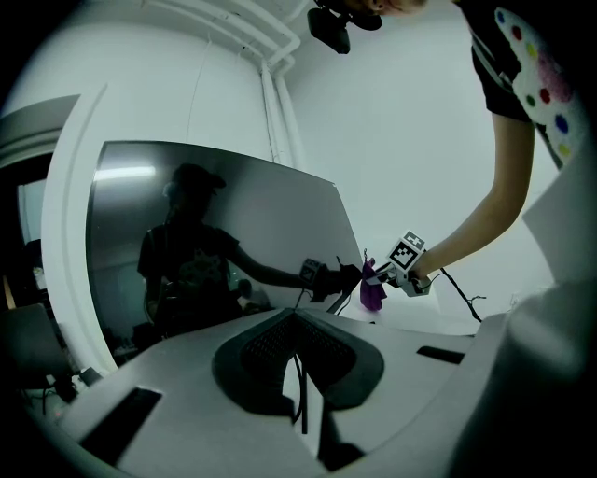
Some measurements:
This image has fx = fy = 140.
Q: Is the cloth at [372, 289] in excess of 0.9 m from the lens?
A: No
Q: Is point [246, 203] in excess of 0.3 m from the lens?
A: No
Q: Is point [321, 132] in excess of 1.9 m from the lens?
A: No
